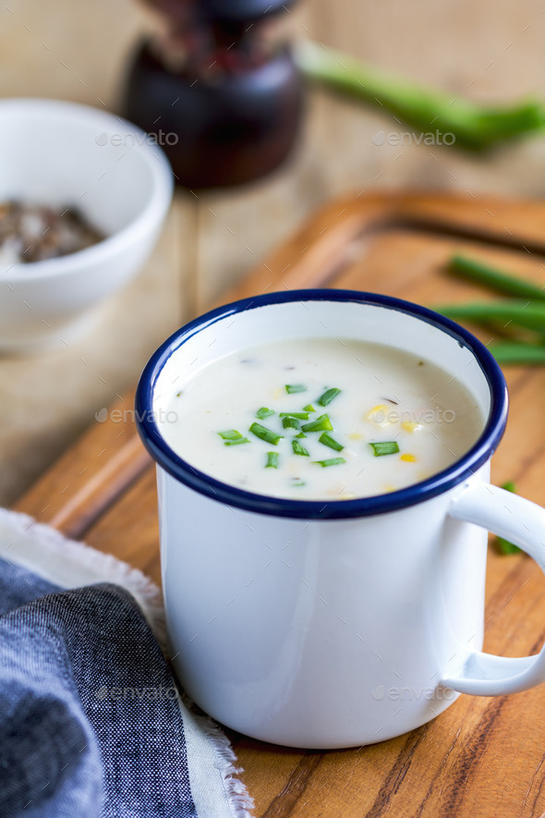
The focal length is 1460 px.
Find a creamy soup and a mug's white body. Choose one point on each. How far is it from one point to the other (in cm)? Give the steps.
Creamy soup: pixel (321, 419), depth ≈ 37.0 cm
Mug's white body: pixel (319, 614), depth ≈ 34.0 cm
Difference across the image ≈ 4.5 cm
Depth difference = 37.0 − 34.0 = 3.0 cm
Distance = √(difference across the image² + depth difference²) = √(4.5² + 3.0²) = 5.4 cm
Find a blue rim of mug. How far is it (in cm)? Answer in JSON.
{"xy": [320, 506], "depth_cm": 32.2}
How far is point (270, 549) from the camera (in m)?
0.33
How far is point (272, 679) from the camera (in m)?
0.35
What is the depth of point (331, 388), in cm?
38.6
